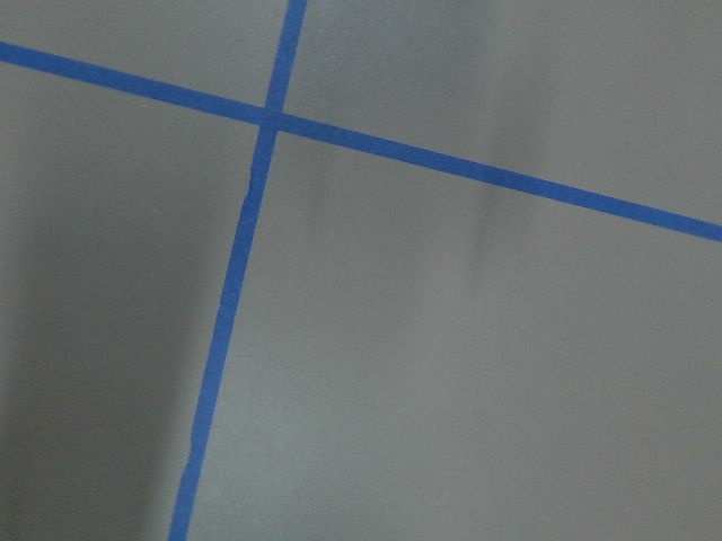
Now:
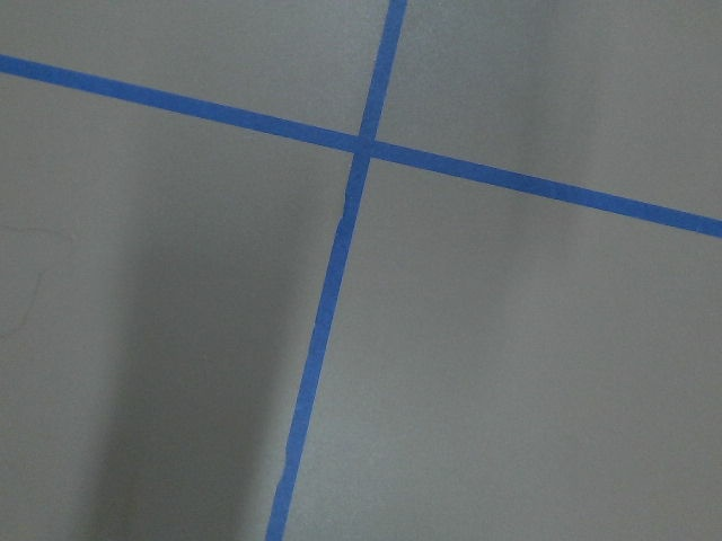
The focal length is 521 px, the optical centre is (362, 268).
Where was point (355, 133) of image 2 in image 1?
[261, 104]
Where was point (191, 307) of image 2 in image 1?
[83, 288]
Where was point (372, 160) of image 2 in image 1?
[280, 134]
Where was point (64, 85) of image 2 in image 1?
out of view
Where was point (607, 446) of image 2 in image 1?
[515, 421]
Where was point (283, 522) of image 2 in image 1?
[189, 511]
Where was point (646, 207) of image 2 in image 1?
[554, 186]
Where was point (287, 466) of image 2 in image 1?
[192, 453]
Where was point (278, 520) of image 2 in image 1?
[183, 509]
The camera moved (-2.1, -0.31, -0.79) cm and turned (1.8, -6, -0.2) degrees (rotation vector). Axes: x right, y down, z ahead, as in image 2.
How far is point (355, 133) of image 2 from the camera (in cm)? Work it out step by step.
Match in image 1: (261, 104)
Lens distortion: small
Corrected for the turn = (261, 104) rotated by (-1.8, 6, 0.2) degrees = (318, 124)
Parallax in x = 318 − 355 = -37 px
Pixels from centre = 318 − 362 = -44 px
Depth = (focal length × move right − pixels from centre × move ahead) / parallax = (521 × (-2.1) − (-44) × (-0.79)) / (-37) = (-1094.1 − 34.76) / (-37) = -1128.86 / (-37) = 30.5 cm
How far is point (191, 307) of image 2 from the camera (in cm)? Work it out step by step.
Match in image 1: (83, 288)
Lens distortion: small
Corrected for the turn = (83, 288) rotated by (-1.8, 6, 0.2) degrees = (149, 302)
Parallax in x = 149 − 191 = -42 px
Pixels from centre = 149 − 362 = -213 px
Depth = (focal length × move right − pixels from centre × move ahead) / parallax = (521 × (-2.1) − (-213) × (-0.79)) / (-42) = (-1094.1 − 168.27) / (-42) = -1262.37 / (-42) = 30.1 cm
